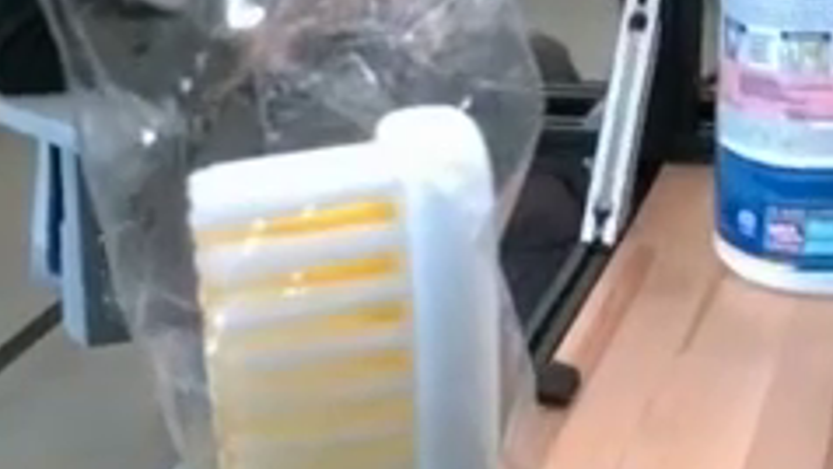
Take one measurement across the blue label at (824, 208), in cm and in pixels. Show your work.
Actual size: about 5.0 cm
Edge pixels: (823, 271), (826, 169)
Size in the image = sqrt((826 - 823)^2 + (271 - 169)^2) = 102 px
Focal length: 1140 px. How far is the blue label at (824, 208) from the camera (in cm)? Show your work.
Depth = focal length * actual size / size in the image = 1140 * 5.0 / 102 = 55.9 cm
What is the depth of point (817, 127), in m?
0.509
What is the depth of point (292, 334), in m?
0.073
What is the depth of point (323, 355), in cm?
7.4
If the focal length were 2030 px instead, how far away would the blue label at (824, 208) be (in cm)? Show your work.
Depth = focal length * actual size / size in the image = 2030 * 5.0 / 102 = 99.5 cm
